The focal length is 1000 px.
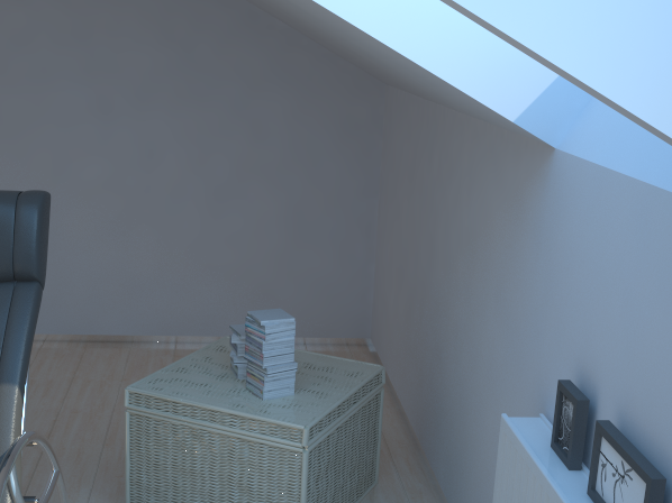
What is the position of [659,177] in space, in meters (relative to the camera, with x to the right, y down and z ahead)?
(0.67, -0.15, 2.11)

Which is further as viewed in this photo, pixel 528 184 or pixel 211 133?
pixel 211 133

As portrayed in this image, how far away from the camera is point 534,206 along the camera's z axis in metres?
2.89

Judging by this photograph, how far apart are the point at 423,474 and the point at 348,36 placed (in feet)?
6.27

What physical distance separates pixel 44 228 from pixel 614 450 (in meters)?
1.90

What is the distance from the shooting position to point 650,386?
2089 mm

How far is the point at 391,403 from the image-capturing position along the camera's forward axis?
16.2 ft

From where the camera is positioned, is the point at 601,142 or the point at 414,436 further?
the point at 414,436

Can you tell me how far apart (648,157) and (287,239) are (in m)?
3.59

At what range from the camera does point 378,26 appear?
260 cm

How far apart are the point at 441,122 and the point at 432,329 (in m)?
0.86

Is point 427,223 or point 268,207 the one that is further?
point 268,207

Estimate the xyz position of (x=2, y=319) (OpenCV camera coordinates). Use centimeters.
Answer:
(-104, 21, 305)

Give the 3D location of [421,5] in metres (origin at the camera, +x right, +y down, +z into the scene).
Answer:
(0.22, -0.63, 2.60)

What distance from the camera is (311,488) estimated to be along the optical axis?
341cm

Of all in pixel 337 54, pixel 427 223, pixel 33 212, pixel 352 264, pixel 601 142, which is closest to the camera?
pixel 601 142

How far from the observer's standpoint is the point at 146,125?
17.8 feet

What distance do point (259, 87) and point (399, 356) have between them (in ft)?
5.51

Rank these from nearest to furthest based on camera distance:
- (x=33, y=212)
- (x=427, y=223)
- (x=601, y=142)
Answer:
(x=601, y=142), (x=33, y=212), (x=427, y=223)

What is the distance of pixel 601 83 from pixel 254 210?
14.4ft

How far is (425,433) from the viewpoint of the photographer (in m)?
4.27

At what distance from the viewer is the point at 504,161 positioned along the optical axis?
3210 mm

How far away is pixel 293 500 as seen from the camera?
3.37 meters
